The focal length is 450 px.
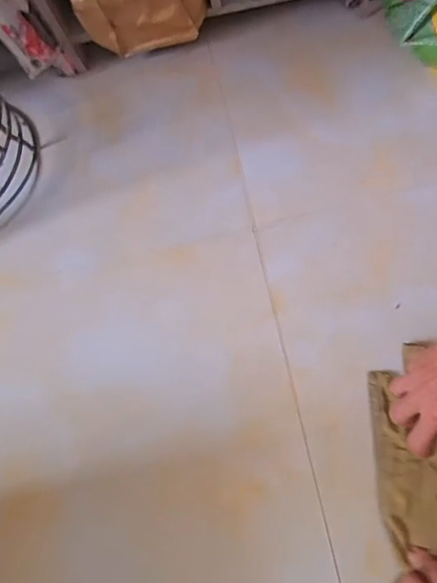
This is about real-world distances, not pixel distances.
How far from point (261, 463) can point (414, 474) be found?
167 mm

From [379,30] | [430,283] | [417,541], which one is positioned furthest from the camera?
[379,30]

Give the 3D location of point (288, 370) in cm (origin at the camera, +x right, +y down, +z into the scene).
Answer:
(9.1, 9.1, 56.9)

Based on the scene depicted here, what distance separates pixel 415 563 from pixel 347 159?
49.8 cm

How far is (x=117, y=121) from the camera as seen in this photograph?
0.758m

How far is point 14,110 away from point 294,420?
0.674 meters

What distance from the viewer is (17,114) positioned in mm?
790

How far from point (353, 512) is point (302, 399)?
12.6 cm

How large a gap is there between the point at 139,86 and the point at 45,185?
0.222 m

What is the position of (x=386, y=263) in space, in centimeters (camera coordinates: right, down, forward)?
(22.7, -4.0, 57.7)

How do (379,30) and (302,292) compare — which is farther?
(379,30)

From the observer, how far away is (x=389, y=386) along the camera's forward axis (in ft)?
1.691

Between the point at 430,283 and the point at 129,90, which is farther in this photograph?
the point at 129,90

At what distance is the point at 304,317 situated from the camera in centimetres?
58.2

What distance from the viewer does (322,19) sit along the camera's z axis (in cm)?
72.3

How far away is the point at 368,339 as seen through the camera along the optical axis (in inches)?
21.85

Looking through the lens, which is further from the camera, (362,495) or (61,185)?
(61,185)

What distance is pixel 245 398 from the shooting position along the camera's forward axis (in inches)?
22.53

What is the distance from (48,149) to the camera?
2.544ft

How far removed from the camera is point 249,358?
58.4 centimetres

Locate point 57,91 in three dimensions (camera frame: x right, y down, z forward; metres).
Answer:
(-0.270, -0.353, 0.804)

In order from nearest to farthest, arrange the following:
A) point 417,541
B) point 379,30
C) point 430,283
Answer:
point 417,541 → point 430,283 → point 379,30

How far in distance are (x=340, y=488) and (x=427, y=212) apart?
1.193 ft
